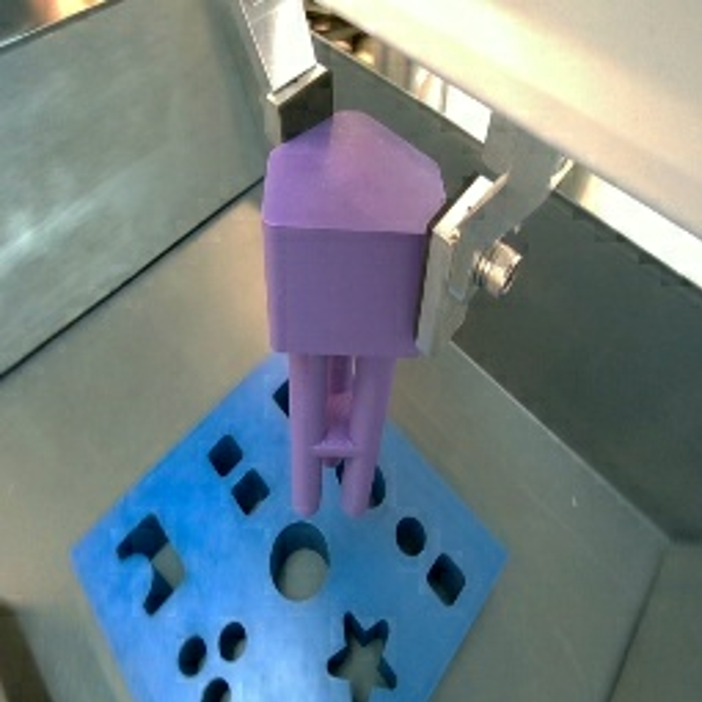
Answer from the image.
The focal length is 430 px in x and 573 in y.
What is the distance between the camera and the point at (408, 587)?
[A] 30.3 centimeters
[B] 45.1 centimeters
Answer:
[A] 30.3 centimeters
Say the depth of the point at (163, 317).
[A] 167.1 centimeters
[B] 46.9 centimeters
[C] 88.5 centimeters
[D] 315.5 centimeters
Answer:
[B] 46.9 centimeters
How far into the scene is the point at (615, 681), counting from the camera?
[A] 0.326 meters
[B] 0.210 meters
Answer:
[A] 0.326 meters
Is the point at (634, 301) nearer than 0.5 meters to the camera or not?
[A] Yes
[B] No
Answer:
[A] Yes
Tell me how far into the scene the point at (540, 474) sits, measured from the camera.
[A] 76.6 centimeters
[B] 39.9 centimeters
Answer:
[B] 39.9 centimeters
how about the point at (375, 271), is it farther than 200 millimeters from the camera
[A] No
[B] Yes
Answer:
[A] No
